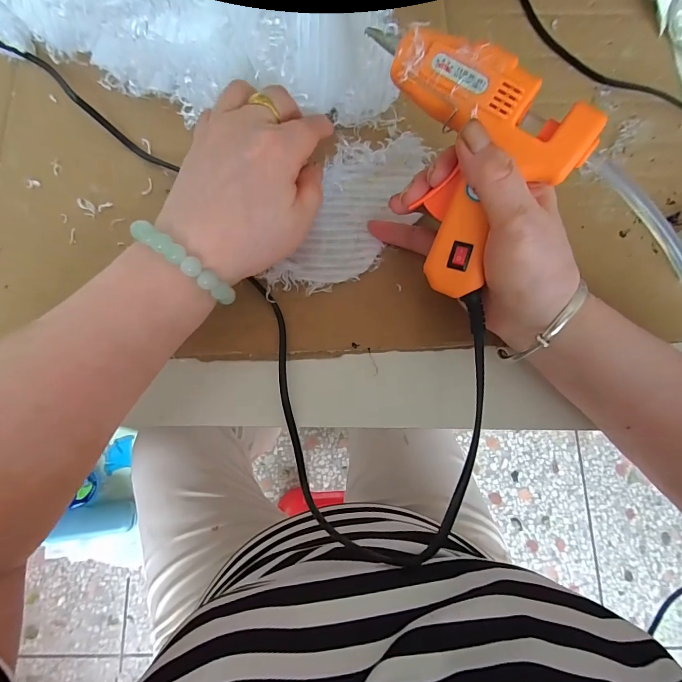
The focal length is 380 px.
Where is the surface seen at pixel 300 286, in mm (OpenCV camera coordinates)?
(-28, -38, 262)

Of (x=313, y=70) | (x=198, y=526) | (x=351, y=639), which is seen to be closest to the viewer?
(x=351, y=639)

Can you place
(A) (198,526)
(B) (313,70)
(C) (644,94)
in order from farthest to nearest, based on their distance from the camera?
(A) (198,526), (C) (644,94), (B) (313,70)

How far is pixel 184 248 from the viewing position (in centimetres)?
19.1

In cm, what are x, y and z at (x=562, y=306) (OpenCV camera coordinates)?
(11.9, -1.8, 20.4)

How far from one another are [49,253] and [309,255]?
18.3 centimetres

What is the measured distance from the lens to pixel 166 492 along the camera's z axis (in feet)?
1.473

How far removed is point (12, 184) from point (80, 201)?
0.056m

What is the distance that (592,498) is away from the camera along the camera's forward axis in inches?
39.38

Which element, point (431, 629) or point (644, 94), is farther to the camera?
point (644, 94)

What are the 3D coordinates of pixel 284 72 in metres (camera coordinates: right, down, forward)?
(-0.034, -0.163, 0.231)

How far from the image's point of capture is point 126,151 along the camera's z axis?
284 mm

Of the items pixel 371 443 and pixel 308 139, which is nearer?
pixel 308 139

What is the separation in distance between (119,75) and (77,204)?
100mm

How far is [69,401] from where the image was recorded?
17.1cm

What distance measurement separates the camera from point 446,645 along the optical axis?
0.172m

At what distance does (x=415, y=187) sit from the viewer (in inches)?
8.65

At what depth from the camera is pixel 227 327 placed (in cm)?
26.5

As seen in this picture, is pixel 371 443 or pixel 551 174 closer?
pixel 551 174

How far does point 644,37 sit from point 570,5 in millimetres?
69

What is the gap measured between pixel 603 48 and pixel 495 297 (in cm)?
28.9

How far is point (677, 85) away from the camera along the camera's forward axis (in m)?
0.320

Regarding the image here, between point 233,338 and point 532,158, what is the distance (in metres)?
0.207
